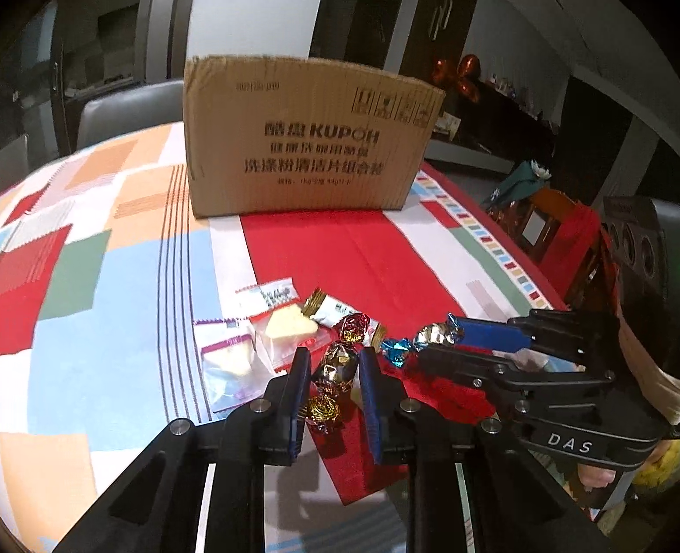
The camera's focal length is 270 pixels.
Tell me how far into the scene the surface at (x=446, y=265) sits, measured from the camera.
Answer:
260 mm.
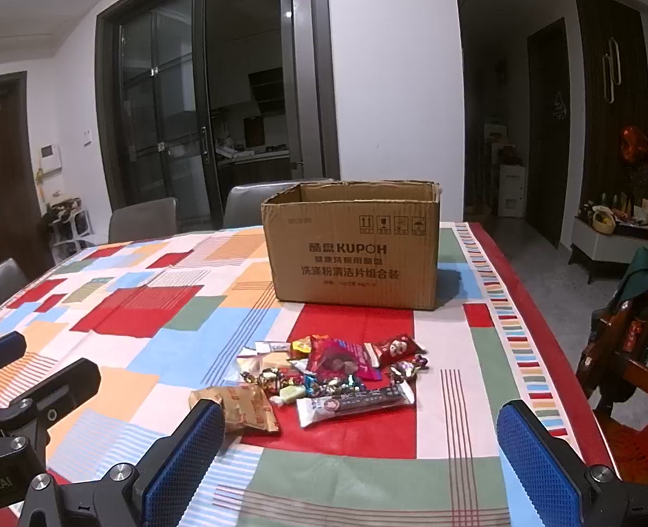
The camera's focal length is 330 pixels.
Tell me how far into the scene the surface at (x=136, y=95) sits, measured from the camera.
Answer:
1707 mm.
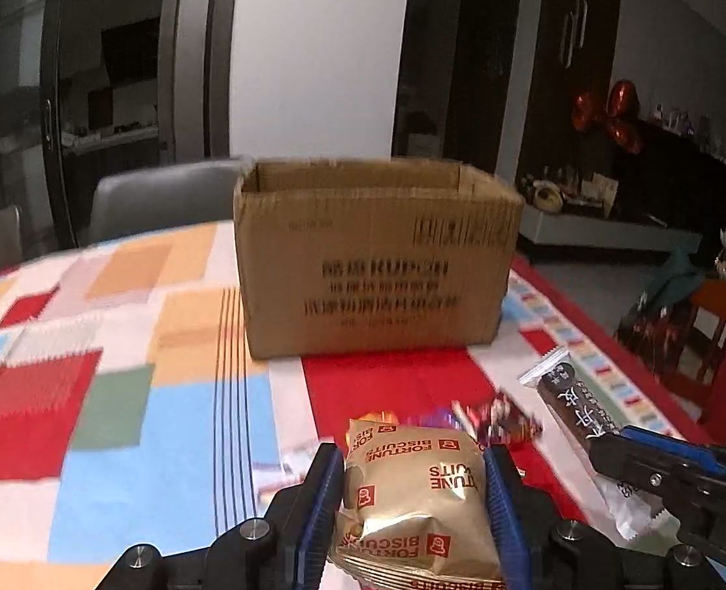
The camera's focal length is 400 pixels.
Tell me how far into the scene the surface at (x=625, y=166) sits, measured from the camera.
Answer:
2387 mm.
